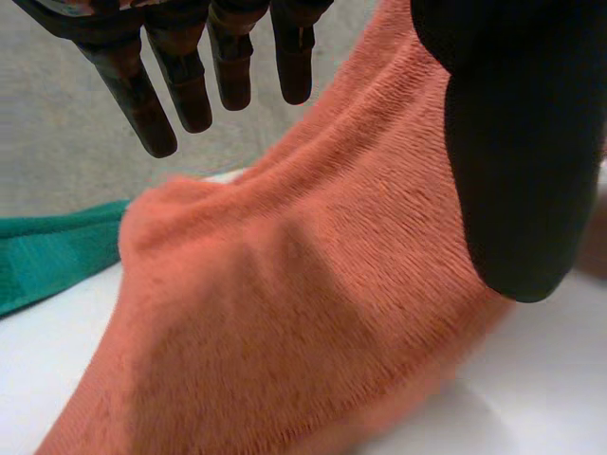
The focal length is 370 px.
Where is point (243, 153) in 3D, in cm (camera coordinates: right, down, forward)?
(-11.0, -14.0, 67.2)

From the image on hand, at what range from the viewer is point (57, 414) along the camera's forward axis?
0.520ft

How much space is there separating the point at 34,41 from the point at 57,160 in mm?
169

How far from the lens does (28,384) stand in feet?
0.598

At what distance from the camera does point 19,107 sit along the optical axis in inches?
21.48

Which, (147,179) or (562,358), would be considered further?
(147,179)

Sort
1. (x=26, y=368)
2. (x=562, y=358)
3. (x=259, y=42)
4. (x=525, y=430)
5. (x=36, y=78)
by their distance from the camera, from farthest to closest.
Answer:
(x=259, y=42) → (x=36, y=78) → (x=26, y=368) → (x=562, y=358) → (x=525, y=430)

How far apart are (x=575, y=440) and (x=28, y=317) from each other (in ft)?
0.989

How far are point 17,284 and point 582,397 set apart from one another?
331 mm

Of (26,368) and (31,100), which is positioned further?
(31,100)

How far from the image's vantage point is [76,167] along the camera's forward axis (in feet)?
1.940

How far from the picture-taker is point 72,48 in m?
0.546

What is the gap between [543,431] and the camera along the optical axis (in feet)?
0.386

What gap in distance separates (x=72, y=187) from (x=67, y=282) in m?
0.387

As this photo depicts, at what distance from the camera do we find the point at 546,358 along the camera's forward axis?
0.143m

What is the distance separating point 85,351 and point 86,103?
505mm

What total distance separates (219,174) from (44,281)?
0.420 metres

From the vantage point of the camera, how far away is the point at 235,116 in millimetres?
649

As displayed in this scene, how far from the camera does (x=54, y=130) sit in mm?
568

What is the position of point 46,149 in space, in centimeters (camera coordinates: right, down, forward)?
(-39.9, -12.6, 57.1)

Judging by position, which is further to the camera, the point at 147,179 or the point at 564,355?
the point at 147,179

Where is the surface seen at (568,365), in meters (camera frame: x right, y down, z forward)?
(0.099, 0.051, 0.139)

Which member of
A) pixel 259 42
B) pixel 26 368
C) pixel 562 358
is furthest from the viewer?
pixel 259 42
